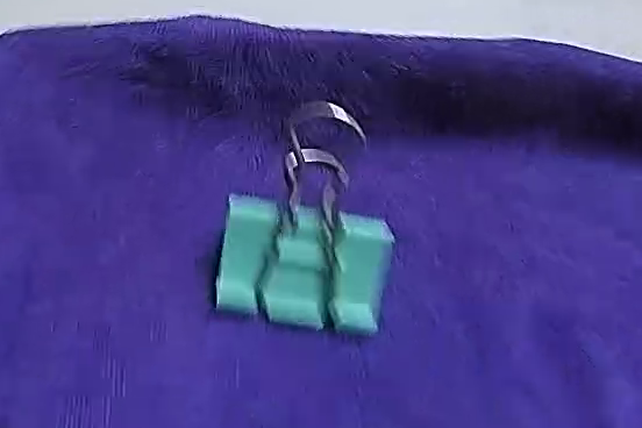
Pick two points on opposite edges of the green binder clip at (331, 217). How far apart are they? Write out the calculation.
True size ≈ 3.9 cm
Edges: (230, 201), (386, 226)
Size in the image = sqrt((386 - 230)^2 + (226 - 201)^2) = 158 px
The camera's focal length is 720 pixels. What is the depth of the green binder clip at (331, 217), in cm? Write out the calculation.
Distance = focal length * true size / size in the image = 720 * 3.9 / 158 = 17.8 cm
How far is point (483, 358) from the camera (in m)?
0.18
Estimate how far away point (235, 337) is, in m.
0.18
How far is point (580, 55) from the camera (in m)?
0.21
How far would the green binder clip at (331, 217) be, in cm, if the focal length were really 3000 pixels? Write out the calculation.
Distance = focal length * true size / size in the image = 3000 * 3.9 / 158 = 74.1 cm
